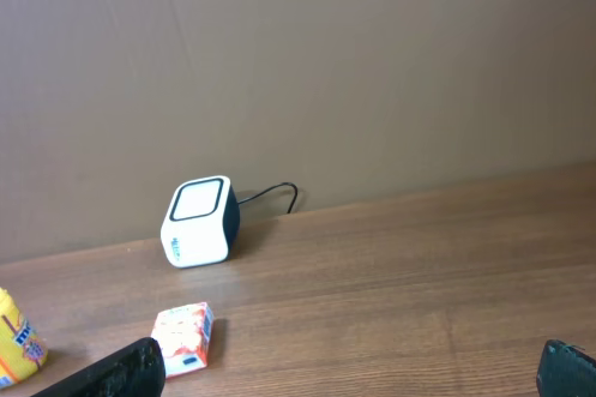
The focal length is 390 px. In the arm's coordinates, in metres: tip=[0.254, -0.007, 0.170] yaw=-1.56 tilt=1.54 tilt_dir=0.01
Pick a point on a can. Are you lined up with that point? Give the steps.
Can: pixel (10, 352)
Where the gripper would land if lowered straight down: below the picture
Gap right in the picture ≈ -0.367 m
Gap up in the picture ≈ 0.208 m
Picture right, in the arm's axes = (cos(yaw), sin(yaw)) = (cos(-1.56), sin(-1.56)) = (0.011, -1.000)
Picture up, in the arm's axes = (-sin(yaw), cos(yaw)) = (1.000, 0.011)
Move = gap right · picture right + gap up · picture up = -0.367 · (0.011, -1.000) + 0.208 · (1.000, 0.011) = (0.204, 0.369) m
Target = tip + move = (0.254, -0.007) + (0.204, 0.369) = (0.458, 0.362) m
Distance to move = √(0.204² + 0.369²) = 0.422 m
Lined up (within 0.02 m)? 0.422 ≥ 0.02, so no
